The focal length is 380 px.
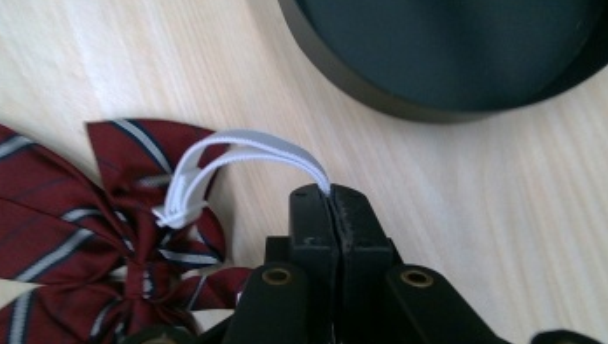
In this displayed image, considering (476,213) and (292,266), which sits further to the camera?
(476,213)

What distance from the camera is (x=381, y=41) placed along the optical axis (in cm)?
17.0

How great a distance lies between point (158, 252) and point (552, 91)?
175 mm

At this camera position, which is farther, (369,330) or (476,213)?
(476,213)

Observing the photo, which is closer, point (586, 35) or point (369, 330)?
point (369, 330)

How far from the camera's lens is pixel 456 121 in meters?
0.165

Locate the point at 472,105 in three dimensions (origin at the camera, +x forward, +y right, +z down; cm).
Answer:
(17.3, 7.4, -2.9)

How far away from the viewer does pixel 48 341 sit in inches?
5.93

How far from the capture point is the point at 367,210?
3.73 inches

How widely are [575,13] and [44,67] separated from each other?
23.5cm

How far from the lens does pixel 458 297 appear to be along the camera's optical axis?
0.067 meters

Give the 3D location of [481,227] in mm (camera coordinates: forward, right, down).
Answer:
(174, 80, 25)

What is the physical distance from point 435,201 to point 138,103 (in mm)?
138

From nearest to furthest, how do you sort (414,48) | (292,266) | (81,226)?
(292,266) → (81,226) → (414,48)

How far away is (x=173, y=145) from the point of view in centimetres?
15.6

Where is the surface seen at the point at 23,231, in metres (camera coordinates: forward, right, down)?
(0.153, -0.118, 0.025)

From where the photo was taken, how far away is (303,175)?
16.8 centimetres

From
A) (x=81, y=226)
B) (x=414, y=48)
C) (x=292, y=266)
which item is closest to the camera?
(x=292, y=266)

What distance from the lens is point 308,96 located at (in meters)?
0.169

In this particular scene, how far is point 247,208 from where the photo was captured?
0.165 m

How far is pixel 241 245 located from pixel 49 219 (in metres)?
0.081

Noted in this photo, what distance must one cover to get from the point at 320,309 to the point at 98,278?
0.116 meters

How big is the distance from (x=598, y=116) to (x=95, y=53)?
0.227m
